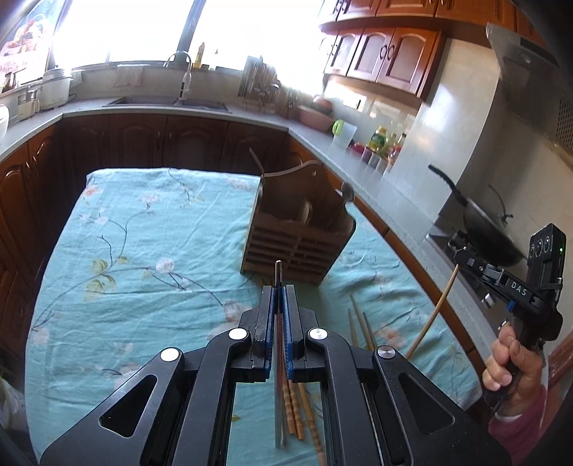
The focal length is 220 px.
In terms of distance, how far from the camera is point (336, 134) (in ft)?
3.960

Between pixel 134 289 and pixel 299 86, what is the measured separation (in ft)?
6.186

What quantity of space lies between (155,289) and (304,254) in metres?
0.223

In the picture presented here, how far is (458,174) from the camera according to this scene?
606 mm

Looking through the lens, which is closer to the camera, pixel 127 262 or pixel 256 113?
pixel 127 262

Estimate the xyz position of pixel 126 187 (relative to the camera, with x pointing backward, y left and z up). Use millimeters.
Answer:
(-414, 339, 109)

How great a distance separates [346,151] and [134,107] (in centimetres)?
121.4

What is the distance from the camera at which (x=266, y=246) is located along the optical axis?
1.029 ft

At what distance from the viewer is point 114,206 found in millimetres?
356

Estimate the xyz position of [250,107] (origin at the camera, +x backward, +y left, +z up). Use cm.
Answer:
(-139.5, 18.4, 91.9)

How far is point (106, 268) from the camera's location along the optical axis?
0.256 meters

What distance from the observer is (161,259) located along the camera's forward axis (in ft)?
1.018

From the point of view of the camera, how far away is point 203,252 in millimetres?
351

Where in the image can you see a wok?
[484,226]

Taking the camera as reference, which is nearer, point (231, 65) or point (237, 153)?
point (237, 153)

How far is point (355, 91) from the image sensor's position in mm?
1387

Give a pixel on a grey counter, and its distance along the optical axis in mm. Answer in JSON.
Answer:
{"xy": [388, 190], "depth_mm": 825}

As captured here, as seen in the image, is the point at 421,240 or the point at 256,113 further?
the point at 256,113

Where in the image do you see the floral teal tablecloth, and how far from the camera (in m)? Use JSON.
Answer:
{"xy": [143, 272], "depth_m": 0.279}

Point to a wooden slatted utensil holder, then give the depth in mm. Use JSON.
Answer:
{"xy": [299, 238], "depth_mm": 306}

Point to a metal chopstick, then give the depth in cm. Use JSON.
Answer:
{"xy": [278, 272], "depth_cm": 13.2}

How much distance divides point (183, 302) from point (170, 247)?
0.106 m
